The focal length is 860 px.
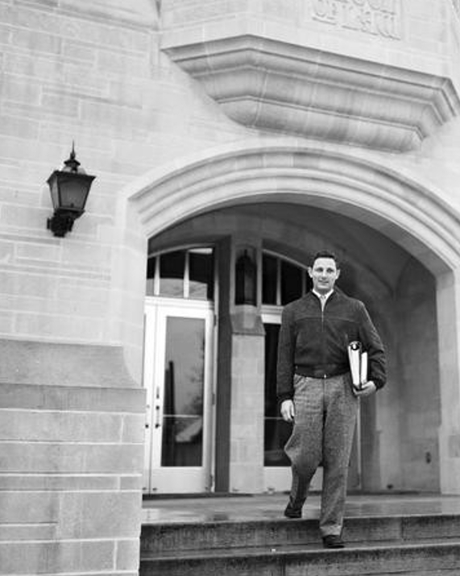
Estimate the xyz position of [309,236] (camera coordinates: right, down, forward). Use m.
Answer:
(1.04, -0.67, 11.17)

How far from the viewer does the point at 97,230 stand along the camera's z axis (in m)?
7.75

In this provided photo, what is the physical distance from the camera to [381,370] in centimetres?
521

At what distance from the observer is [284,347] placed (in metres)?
5.42

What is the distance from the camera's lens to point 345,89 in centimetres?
872

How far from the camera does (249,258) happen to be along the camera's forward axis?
1087cm

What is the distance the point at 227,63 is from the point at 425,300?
418cm

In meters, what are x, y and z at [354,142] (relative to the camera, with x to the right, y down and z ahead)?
(1.33, -1.55, 9.08)

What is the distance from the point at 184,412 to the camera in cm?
1053

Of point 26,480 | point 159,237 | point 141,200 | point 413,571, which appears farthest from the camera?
point 159,237

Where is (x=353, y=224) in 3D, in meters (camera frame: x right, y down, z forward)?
(1.58, -0.81, 10.92)

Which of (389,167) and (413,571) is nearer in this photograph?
(413,571)

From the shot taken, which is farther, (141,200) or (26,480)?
(141,200)

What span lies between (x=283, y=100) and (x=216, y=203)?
49.0 inches

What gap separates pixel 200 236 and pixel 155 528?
19.6 ft

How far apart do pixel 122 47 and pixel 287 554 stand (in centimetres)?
518

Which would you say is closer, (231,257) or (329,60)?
(329,60)

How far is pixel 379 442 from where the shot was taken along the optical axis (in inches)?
435

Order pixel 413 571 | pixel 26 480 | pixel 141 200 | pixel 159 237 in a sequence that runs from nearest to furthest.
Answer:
pixel 26 480, pixel 413 571, pixel 141 200, pixel 159 237

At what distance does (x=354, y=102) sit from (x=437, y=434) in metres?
4.13

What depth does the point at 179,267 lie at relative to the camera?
35.8ft

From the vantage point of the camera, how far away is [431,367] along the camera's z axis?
10.5 meters

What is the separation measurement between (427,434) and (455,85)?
419cm
